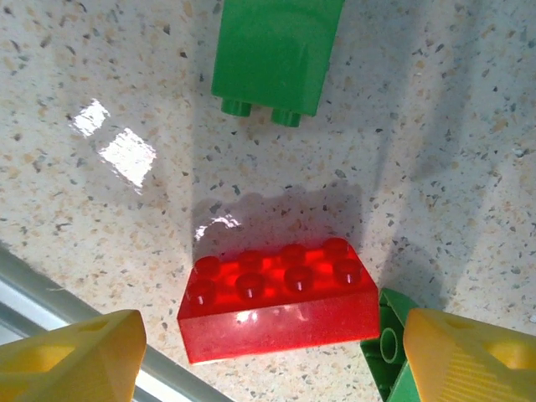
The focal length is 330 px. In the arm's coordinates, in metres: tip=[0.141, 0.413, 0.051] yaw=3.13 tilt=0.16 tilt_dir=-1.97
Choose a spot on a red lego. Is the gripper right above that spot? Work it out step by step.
Red lego: at (257, 303)
Going straight down, the gripper lands at: (271, 299)
Gap right in the picture ≈ -0.004 m
Gap up in the picture ≈ -0.001 m
Picture right, in the arm's axes = (cos(yaw), sin(yaw)) = (cos(3.13), sin(3.13)) = (-1.000, 0.012)
Picture up, in the arm's axes = (-sin(yaw), cos(yaw)) = (-0.012, -1.000)
Move = gap right × picture right + gap up × picture up = -0.004 × (-1.000, 0.012) + (-0.001) × (-0.012, -1.000) = (0.004, 0.001) m
New position = tip + move = (0.141, 0.413) + (0.004, 0.001) = (0.145, 0.414) m
Length of the move = √(0.004² + 0.001²) = 0.004 m
Lined up (within 0.02 m)? 0.004 < 0.02, so yes
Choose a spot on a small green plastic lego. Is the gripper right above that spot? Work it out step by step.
Small green plastic lego: at (383, 353)
Going straight down, the gripper lands at: (271, 299)
Gap right in the picture ≈ 0.045 m
Gap up in the picture ≈ -0.034 m
Picture right, in the arm's axes = (cos(yaw), sin(yaw)) = (cos(3.13), sin(3.13)) = (-1.000, 0.012)
Picture up, in the arm's axes = (-sin(yaw), cos(yaw)) = (-0.012, -1.000)
Move = gap right × picture right + gap up × picture up = 0.045 × (-1.000, 0.012) + (-0.034) × (-0.012, -1.000) = (-0.045, 0.035) m
New position = tip + move = (0.141, 0.413) + (-0.045, 0.035) = (0.096, 0.448) m
Length of the move = √((-0.045)² + 0.035²) = 0.057 m
Lined up (within 0.02 m)? 0.057 ≥ 0.02, so no
